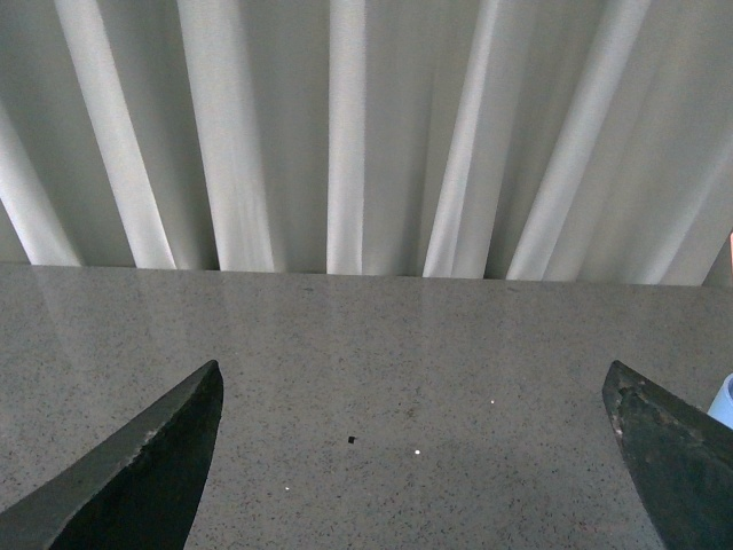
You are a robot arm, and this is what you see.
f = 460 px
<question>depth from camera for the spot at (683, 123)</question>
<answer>The camera is 541 mm from the spot at (683, 123).</answer>
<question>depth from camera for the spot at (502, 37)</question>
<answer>The camera is 456 mm from the spot at (502, 37).</answer>
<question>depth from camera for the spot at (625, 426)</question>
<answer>The camera is 92 mm from the spot at (625, 426).</answer>
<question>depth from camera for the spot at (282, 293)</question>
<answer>The camera is 608 mm from the spot at (282, 293).</answer>
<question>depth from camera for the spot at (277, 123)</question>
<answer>The camera is 553 mm from the spot at (277, 123).</answer>
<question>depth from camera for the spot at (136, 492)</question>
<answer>The camera is 68 mm from the spot at (136, 492).</answer>
